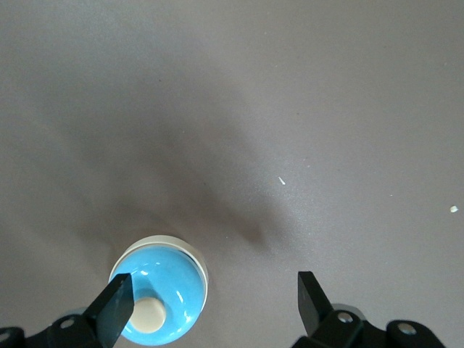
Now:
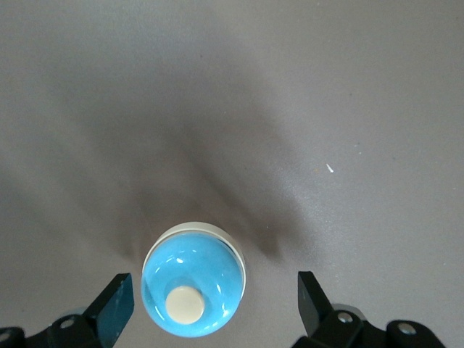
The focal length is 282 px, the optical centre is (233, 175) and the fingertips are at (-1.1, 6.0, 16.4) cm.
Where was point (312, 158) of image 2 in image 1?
[266, 172]
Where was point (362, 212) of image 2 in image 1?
[314, 219]
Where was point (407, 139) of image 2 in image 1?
[348, 153]
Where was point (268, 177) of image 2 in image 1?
[230, 190]
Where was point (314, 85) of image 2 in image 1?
[265, 106]
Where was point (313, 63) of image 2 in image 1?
[263, 85]
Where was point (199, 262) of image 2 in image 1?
[162, 274]
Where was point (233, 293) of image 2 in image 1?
[194, 301]
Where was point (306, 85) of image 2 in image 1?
[258, 105]
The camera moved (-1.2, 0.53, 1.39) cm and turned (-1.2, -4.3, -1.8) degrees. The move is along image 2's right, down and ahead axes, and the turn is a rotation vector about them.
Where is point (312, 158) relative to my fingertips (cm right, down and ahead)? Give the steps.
Match in image 1: (266, 172)
Lens distortion: small
With the camera's turn undone = (266, 172) rotated by (1.2, 4.3, 1.8) degrees = (288, 167)
Parallax in x = 288 - 312 = -24 px
Pixels from centre = 288 - 233 = 55 px
Depth = (focal length * move right - pixels from centre * move ahead) / parallax = (282 * (-1.2) - 55 * 1.39) / (-24) = (-338.4 - 76.45) / (-24) = -414.85 / (-24) = 17.3 cm
Right of the camera = (x - centre x) * depth / focal length = (312 - 233) * 17.3 / 282 = 4.8 cm
Down from the camera = (y - centre y) * depth / focal length = (158 - 175) * 17.3 / 282 = -1.0 cm
From the fingertips = (right, down, depth) - fingertips = (4.8, -1.0, 17.3) - (-1.1, 6.0, 16.4) = (5.9, -7.0, 0.9) cm
Would the fingertips close on that exact spot? no
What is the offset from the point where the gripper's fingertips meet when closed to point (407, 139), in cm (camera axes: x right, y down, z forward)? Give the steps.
Match in image 1: (348, 153)
Lens distortion: small
With the camera's turn undone = (348, 153) rotated by (1.2, 4.3, 1.8) degrees = (375, 150)
Parallax in x = 375 - 407 = -32 px
Pixels from centre = 375 - 233 = 142 px
Depth = (focal length * move right - pixels from centre * move ahead) / parallax = (282 * (-1.2) - 142 * 1.39) / (-32) = (-338.4 - 197.38) / (-32) = -535.78 / (-32) = 16.7 cm
Right of the camera = (x - centre x) * depth / focal length = (407 - 233) * 16.7 / 282 = 10.3 cm
Down from the camera = (y - centre y) * depth / focal length = (139 - 175) * 16.7 / 282 = -2.1 cm
From the fingertips = (right, down, depth) - fingertips = (10.3, -2.1, 16.7) - (-1.1, 6.0, 16.4) = (11.4, -8.1, 0.3) cm
Would the fingertips close on that exact spot? no
